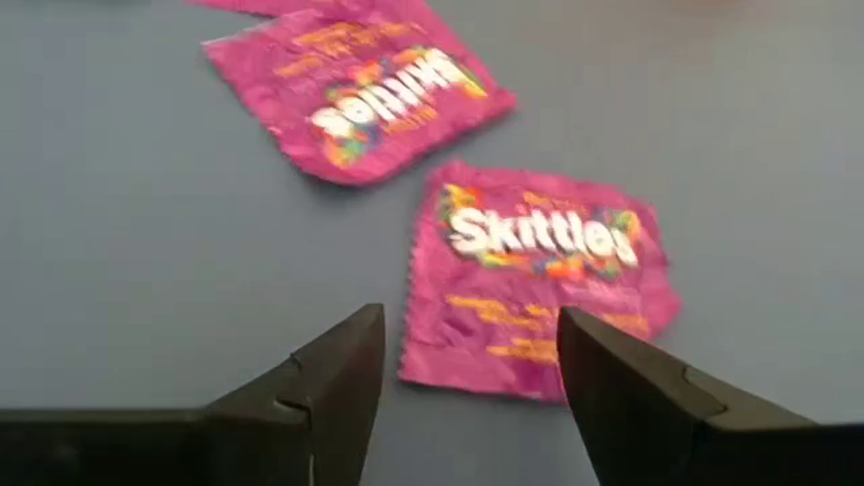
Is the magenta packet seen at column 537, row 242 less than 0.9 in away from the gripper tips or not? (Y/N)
N.

